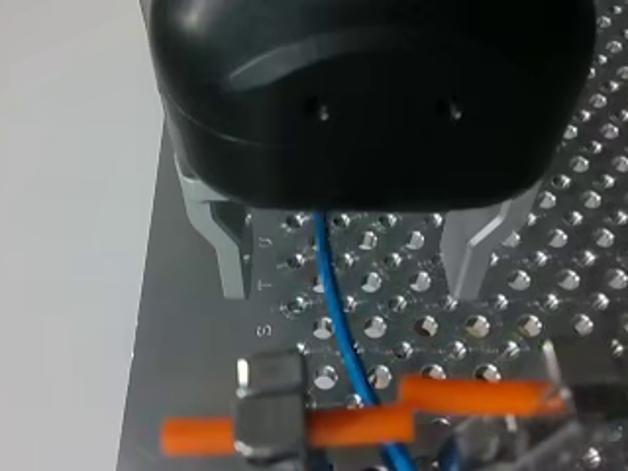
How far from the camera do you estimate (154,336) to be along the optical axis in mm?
226

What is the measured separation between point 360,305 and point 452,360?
1.60 inches

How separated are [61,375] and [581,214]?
0.222 m

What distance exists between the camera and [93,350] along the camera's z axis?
0.734 ft

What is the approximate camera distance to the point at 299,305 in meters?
0.235

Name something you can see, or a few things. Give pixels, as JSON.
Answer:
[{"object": "orange bar", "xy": [375, 417]}, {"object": "cable", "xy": [330, 295]}]

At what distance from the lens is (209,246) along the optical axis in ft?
0.816

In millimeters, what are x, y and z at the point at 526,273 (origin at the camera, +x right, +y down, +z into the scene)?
(87, 16, 245)

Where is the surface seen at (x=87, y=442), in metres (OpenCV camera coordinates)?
(-0.079, 0.072, 0.206)

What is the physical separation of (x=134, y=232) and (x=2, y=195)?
65 millimetres

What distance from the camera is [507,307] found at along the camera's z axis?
237 mm

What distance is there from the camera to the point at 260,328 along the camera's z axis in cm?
22.9

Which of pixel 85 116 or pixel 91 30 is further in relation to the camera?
pixel 91 30

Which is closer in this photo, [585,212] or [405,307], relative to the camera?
[405,307]

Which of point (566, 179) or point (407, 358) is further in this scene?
point (566, 179)

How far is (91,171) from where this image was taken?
0.274m

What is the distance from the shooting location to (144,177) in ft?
0.891

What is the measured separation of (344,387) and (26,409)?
11.4 cm
